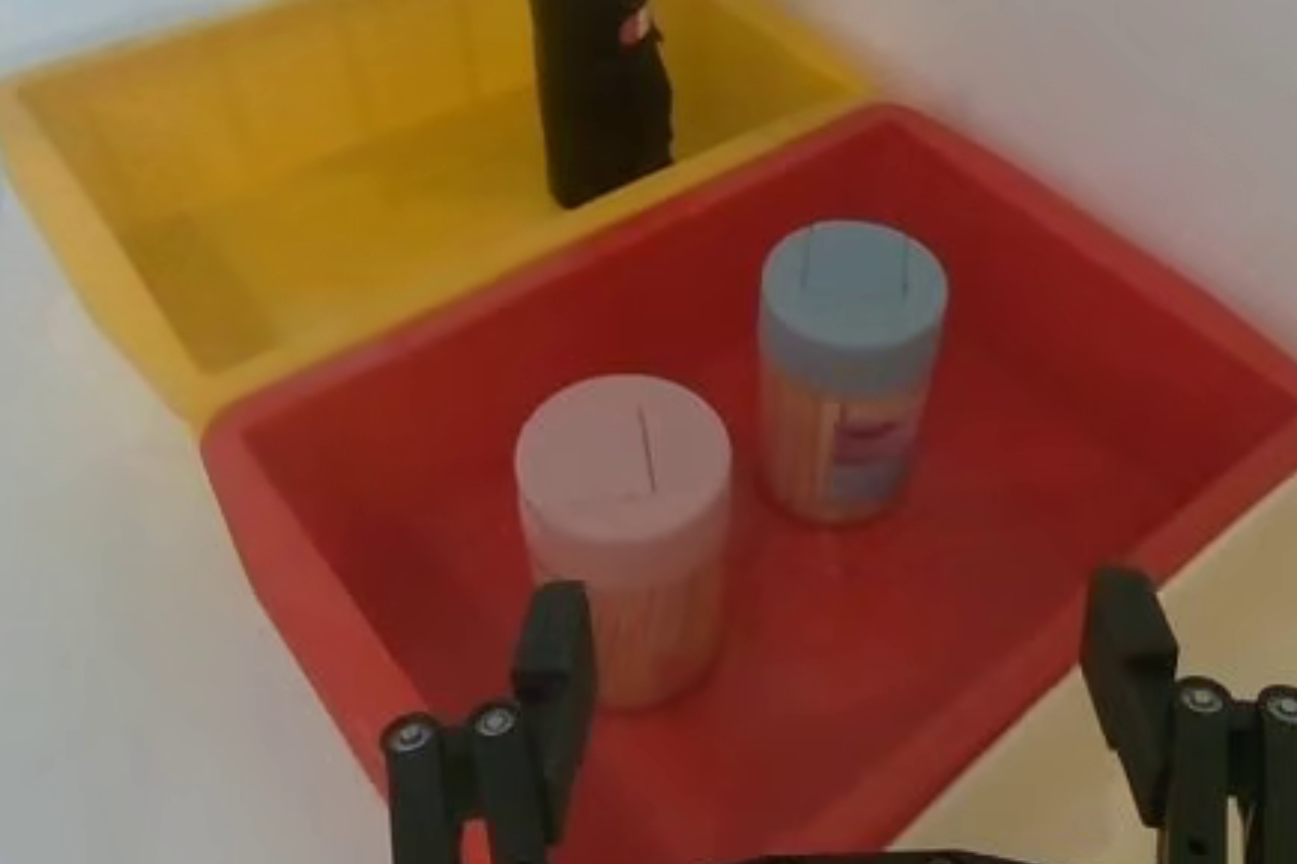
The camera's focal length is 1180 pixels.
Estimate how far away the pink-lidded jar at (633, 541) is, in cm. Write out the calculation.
Physical size ~ 4.5 cm
Opposite edges: (527, 541), (727, 541)
Size in the image = 727 - 527 = 200 px
Distance = focal length * physical size / size in the image = 1180 * 4.5 / 200 = 26.6 cm
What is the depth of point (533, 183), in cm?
46.4
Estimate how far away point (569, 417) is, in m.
0.276
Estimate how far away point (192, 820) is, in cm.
29.2
